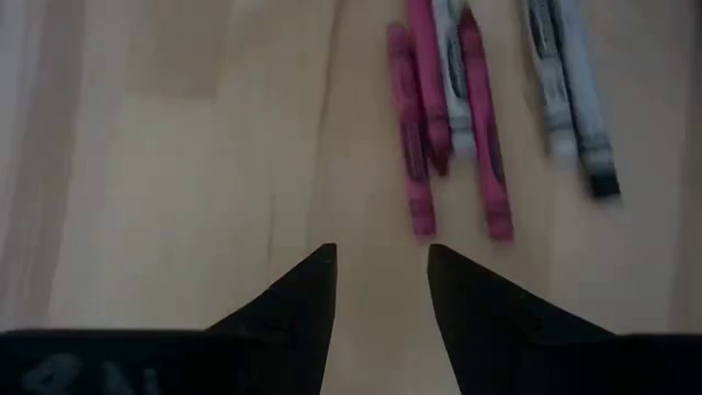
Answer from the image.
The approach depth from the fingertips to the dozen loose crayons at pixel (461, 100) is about 4.0 centimetres.
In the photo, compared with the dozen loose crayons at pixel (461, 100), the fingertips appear lower.
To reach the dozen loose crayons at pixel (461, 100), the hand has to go right.
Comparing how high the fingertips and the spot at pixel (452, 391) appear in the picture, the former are higher.
